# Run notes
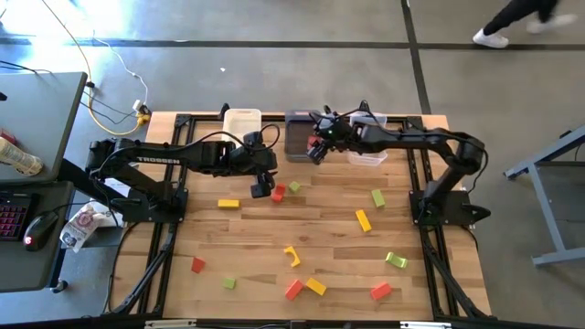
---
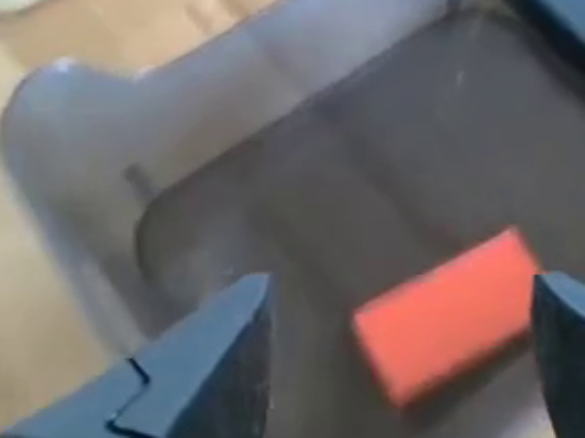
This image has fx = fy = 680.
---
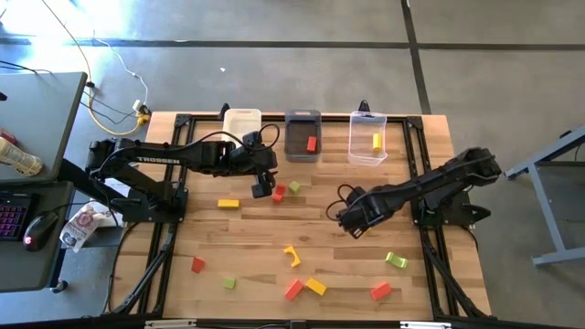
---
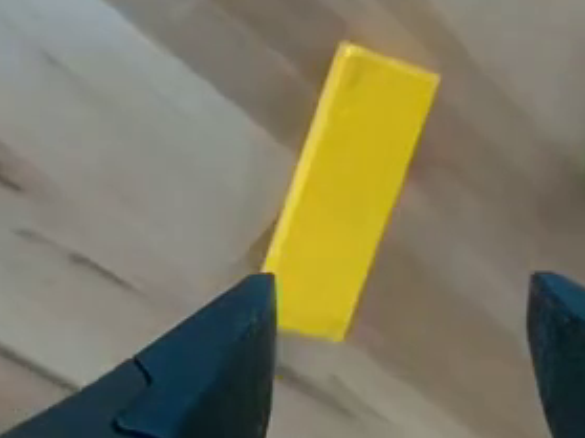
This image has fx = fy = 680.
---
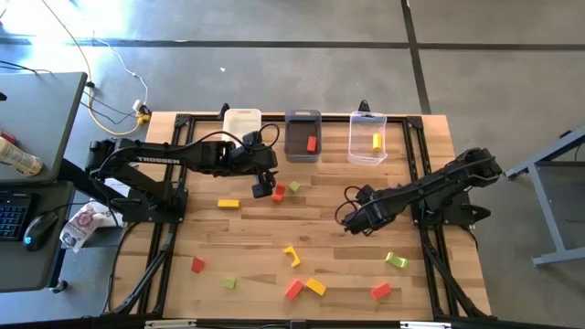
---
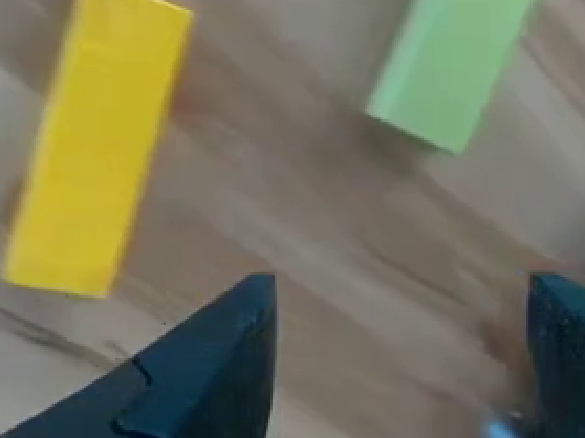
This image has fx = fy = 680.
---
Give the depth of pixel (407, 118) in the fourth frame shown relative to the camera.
approximately 17 centimeters
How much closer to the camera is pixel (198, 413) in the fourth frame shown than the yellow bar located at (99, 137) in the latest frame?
10 centimeters
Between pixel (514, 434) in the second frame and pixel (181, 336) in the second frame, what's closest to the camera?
pixel (181, 336) in the second frame
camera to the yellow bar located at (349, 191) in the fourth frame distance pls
approximately 17 centimeters
